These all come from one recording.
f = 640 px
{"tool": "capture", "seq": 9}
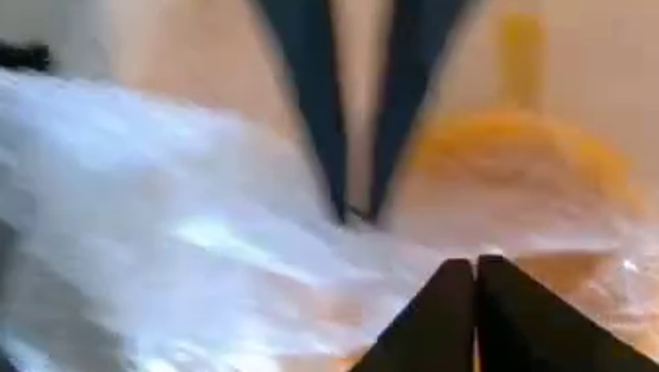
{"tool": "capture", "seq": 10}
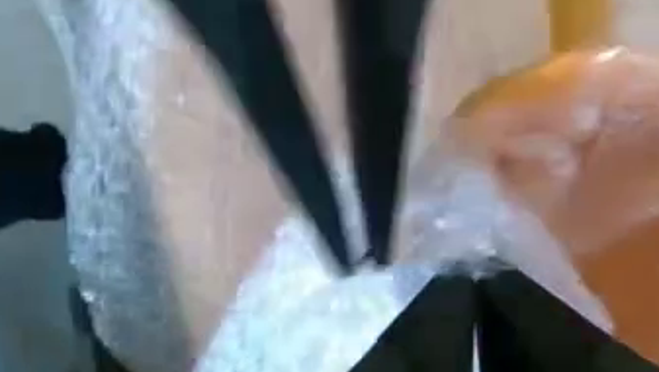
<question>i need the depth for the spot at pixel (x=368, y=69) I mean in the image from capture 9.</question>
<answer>roughly 26.3 cm</answer>
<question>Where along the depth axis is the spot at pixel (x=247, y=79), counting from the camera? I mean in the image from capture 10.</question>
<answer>roughly 10.3 cm</answer>
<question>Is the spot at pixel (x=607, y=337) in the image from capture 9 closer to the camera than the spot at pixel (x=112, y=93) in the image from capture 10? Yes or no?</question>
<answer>yes</answer>
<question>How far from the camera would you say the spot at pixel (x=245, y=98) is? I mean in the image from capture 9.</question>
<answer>roughly 27.5 cm</answer>
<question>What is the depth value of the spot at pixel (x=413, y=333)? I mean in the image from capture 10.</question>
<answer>roughly 7.4 cm</answer>
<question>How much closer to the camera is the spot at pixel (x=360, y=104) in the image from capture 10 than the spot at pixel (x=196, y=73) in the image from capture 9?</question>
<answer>17.3 cm</answer>
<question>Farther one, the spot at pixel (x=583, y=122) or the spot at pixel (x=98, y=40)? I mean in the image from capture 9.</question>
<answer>the spot at pixel (x=98, y=40)</answer>
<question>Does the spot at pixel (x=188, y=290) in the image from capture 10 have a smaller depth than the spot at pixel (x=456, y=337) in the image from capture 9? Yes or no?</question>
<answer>no</answer>
